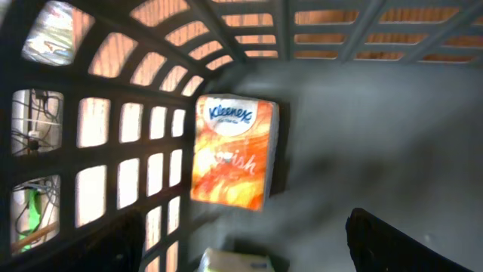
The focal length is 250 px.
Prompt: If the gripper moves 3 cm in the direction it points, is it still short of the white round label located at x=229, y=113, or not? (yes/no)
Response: yes

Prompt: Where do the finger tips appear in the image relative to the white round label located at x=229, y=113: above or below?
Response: below

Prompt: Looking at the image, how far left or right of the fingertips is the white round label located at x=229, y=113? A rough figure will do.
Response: left 1 cm

